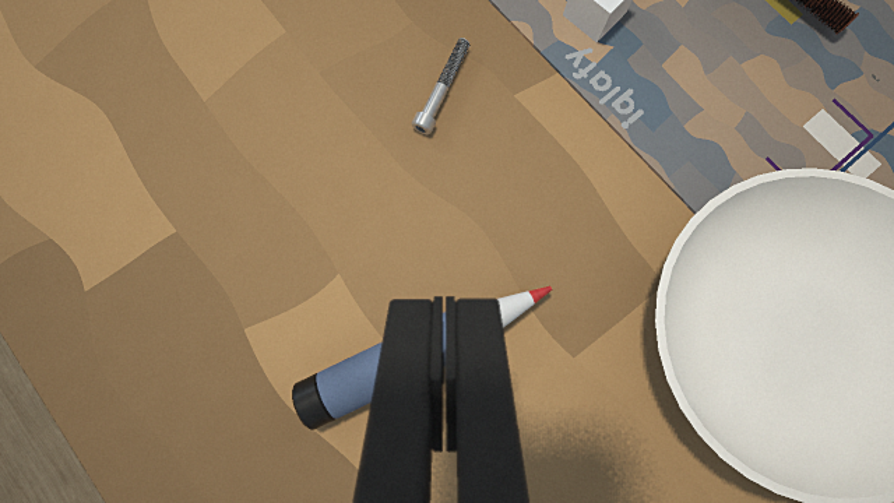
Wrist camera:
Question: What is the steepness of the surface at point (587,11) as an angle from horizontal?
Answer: Around 90°.

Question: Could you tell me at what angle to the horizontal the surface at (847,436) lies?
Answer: Around 36°.

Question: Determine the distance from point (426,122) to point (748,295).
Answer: Around 14.6 cm.

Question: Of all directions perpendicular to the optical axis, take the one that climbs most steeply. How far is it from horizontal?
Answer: Around 9°.

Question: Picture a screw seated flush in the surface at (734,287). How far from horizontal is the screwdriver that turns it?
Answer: Around 90°.

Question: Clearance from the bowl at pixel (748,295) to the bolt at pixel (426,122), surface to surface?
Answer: Around 10.5 cm.

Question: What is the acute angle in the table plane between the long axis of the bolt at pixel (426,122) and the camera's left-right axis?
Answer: Around 65°.

